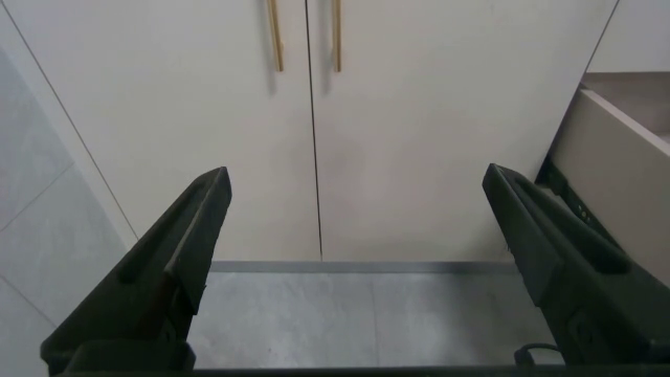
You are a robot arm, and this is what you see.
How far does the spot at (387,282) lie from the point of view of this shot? 34 in
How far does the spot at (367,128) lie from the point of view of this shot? 22 in
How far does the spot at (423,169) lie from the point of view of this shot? 24 in
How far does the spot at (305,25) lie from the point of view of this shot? 18 in
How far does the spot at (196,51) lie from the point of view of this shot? 19 in
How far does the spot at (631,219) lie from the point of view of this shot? 17 in
